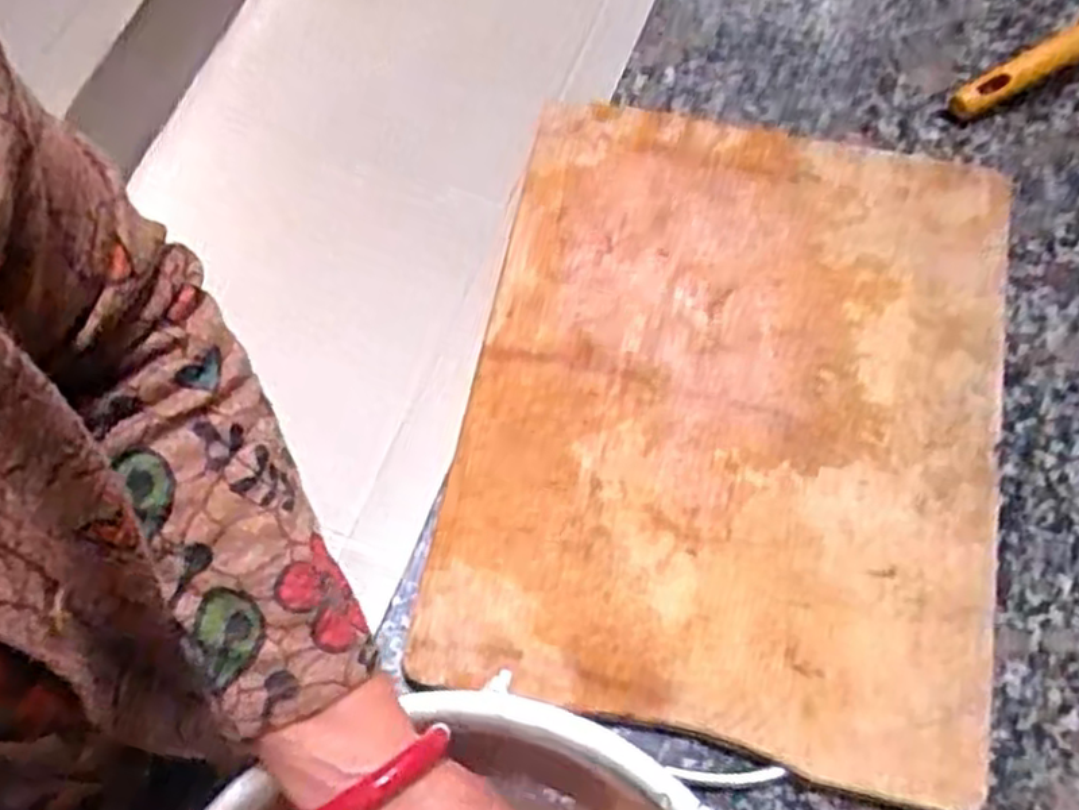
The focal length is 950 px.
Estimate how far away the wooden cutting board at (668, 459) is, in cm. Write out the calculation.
Opposite edges: (832, 140), (699, 738)
Real size ≈ 35.7 cm
Size in pixels = sqrt((832 - 699)^2 + (738 - 140)^2) = 613 px
Depth = focal length * real size / size in pixels = 950 * 35.7 / 613 = 55.3 cm
